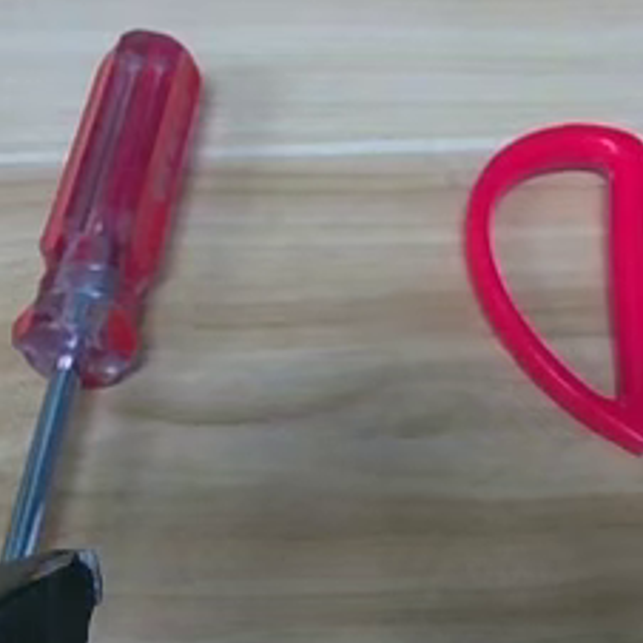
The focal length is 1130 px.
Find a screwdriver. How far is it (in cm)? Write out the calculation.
Location: (118, 189)
Endpoints: (42, 284), (140, 314)
Apparent span = sqrt((140 - 42)^2 + (314 - 284)^2) = 102 px
True span: about 1.9 cm
Depth = focal length * true span / apparent span = 1130 * 1.9 / 102 = 21.0 cm
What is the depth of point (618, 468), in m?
0.22
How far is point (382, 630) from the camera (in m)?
0.20
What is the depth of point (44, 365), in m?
0.21
